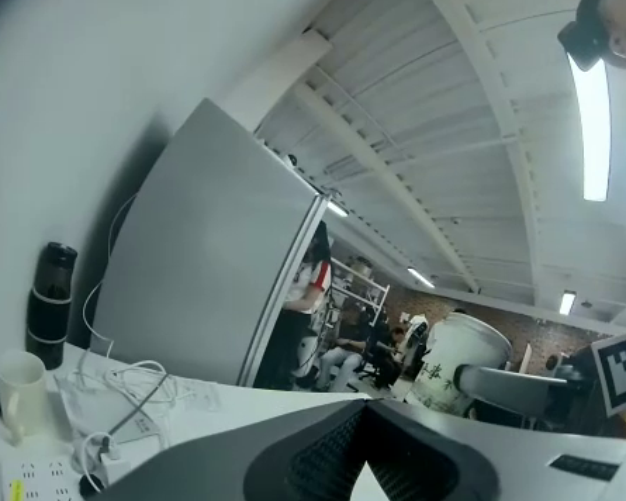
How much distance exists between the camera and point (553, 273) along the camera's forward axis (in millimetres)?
2107

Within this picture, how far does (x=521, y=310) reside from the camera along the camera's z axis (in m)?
3.224

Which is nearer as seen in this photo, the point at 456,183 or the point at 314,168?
the point at 456,183

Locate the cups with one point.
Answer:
(459, 360)

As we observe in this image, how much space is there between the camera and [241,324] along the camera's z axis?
712mm

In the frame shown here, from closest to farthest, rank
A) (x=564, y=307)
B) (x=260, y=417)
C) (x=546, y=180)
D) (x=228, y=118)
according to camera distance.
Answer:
(x=260, y=417) < (x=228, y=118) < (x=546, y=180) < (x=564, y=307)

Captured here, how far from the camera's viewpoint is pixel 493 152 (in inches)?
60.06

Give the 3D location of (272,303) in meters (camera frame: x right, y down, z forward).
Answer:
(-0.152, 0.187, 0.769)

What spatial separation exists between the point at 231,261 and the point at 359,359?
236.7 centimetres

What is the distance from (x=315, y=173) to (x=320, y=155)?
0.561m

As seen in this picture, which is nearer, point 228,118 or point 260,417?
point 260,417

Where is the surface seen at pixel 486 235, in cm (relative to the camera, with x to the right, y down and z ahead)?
(259.5, -33.9, 260.6)

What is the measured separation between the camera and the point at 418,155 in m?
2.165

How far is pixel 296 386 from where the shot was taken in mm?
2349

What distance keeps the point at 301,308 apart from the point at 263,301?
0.654 meters

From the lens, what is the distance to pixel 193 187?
596 millimetres

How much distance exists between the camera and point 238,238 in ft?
2.269

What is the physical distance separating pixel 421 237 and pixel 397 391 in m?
3.061
